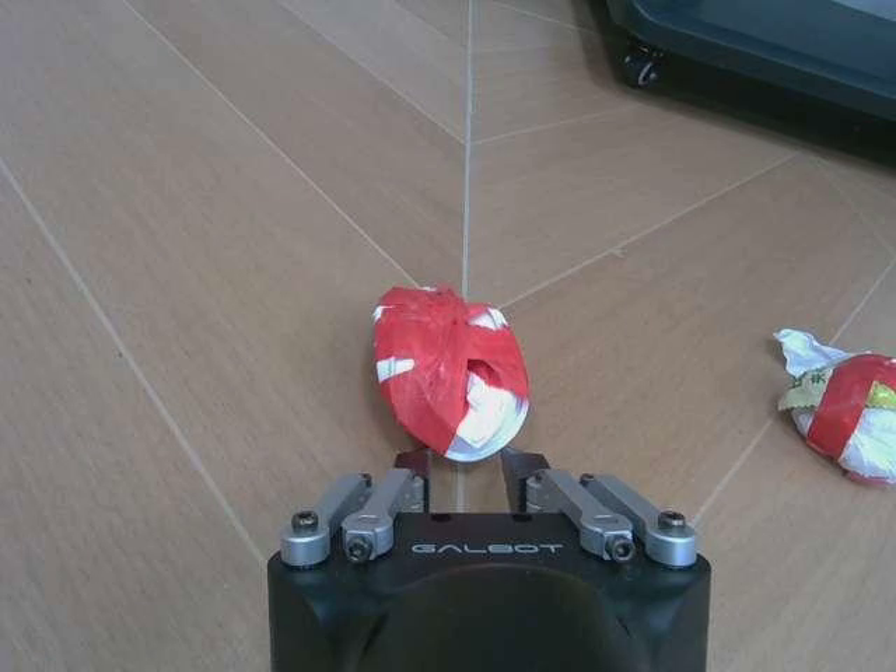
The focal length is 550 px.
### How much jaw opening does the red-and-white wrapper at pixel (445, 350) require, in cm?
6.0 centimeters

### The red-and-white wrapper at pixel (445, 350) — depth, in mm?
215 millimeters

